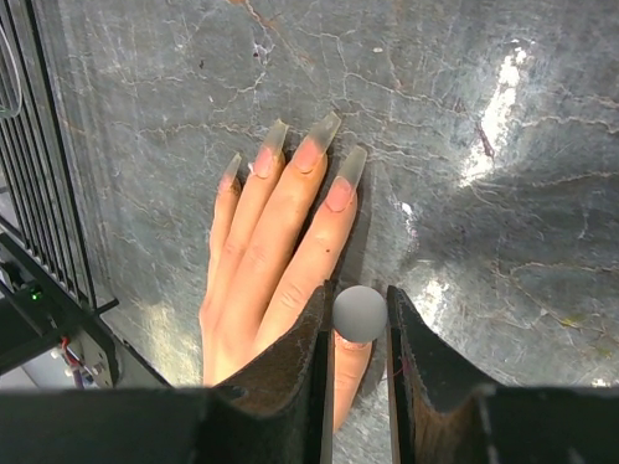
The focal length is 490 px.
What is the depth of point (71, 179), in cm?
31.7
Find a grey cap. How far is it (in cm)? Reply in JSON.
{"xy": [360, 307], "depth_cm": 13.3}
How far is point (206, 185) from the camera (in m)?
0.22
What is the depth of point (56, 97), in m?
0.28
